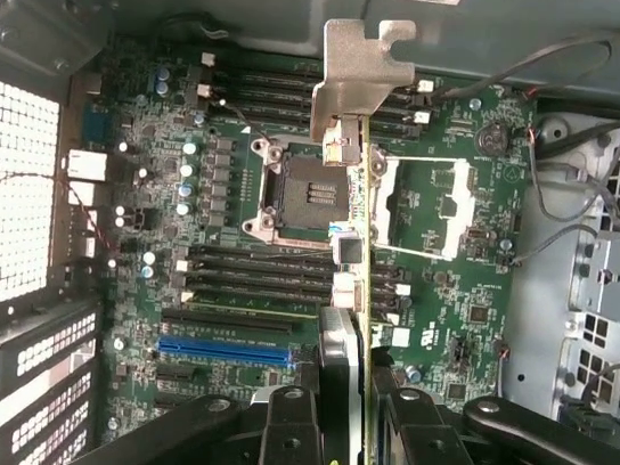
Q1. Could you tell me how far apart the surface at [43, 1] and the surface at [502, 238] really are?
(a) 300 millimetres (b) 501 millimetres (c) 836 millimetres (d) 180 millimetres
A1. (a) 300 millimetres

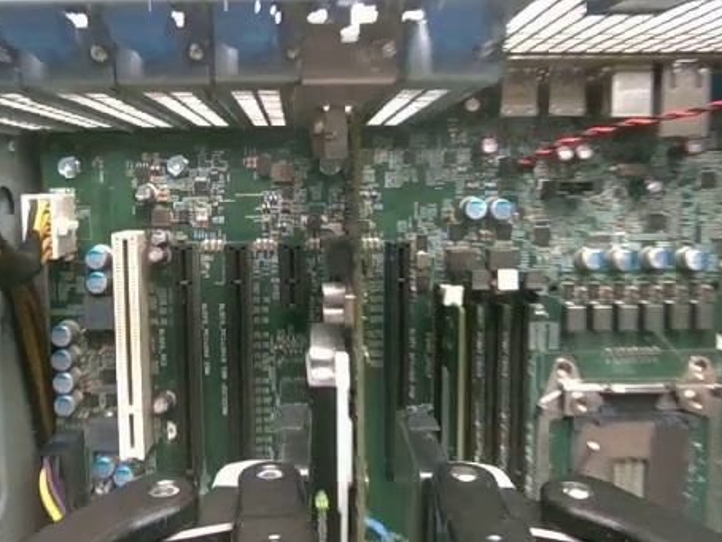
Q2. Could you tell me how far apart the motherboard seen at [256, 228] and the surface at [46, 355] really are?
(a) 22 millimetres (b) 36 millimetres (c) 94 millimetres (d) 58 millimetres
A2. (c) 94 millimetres

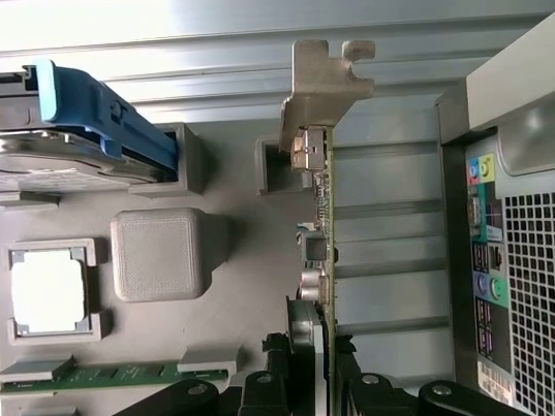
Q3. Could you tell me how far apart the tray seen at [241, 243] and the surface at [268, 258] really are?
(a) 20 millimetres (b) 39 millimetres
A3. (a) 20 millimetres

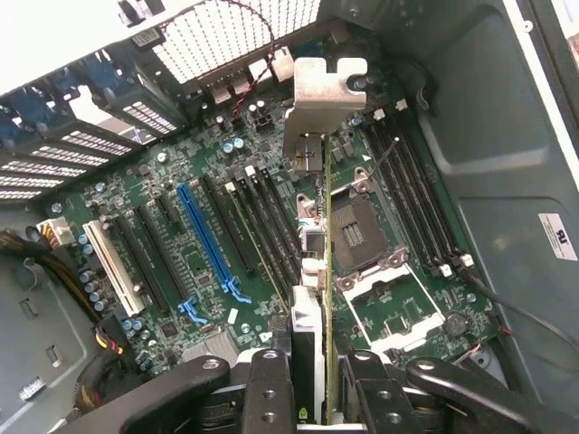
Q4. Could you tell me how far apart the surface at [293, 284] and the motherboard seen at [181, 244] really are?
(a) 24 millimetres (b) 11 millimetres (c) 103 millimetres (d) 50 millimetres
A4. (c) 103 millimetres

